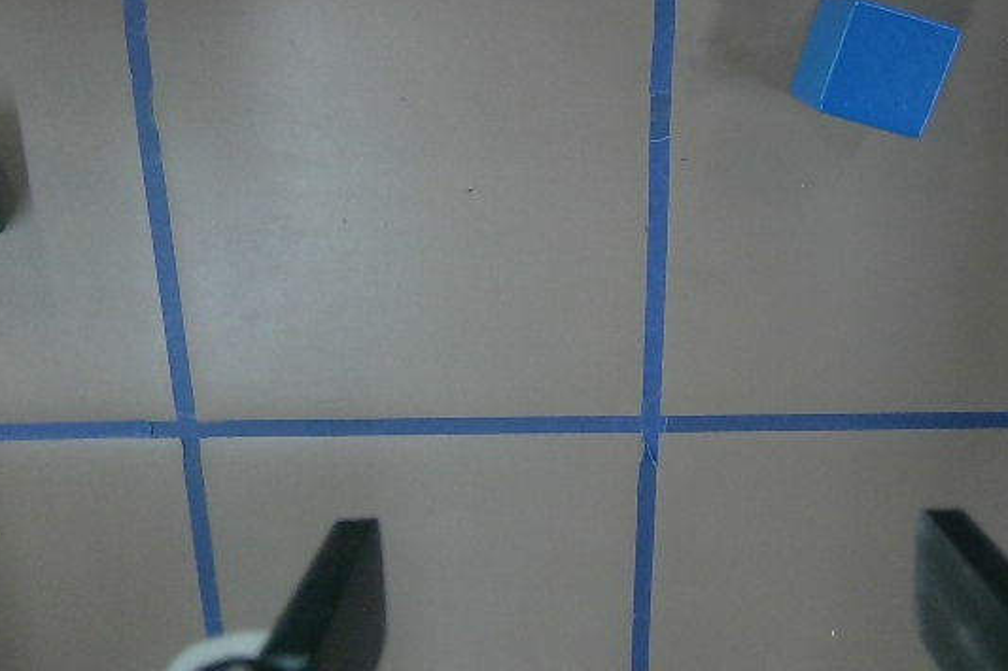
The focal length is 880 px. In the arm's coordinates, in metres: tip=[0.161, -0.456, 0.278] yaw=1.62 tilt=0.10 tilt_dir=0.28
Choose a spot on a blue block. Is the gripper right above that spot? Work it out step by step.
Blue block: at (874, 65)
Where the gripper would land: (590, 214)
Error right in the image: about 0.120 m
Error up in the image: about 0.073 m
Image right, in the arm's axes = (cos(yaw), sin(yaw)) = (cos(1.62), sin(1.62)) = (-0.049, 0.999)
Image up, in the arm's axes = (-sin(yaw), cos(yaw)) = (-0.999, -0.049)
Move = error right * image right + error up * image up = 0.120 * (-0.049, 0.999) + 0.073 * (-0.999, -0.049) = (-0.079, 0.116) m
Target = tip + move = (0.161, -0.456) + (-0.079, 0.116) = (0.082, -0.340) m
Length of the move = sqrt((-0.079)^2 + 0.116^2) = 0.140 m
Lined up (within 0.02 m)? 0.140 >= 0.02, so no
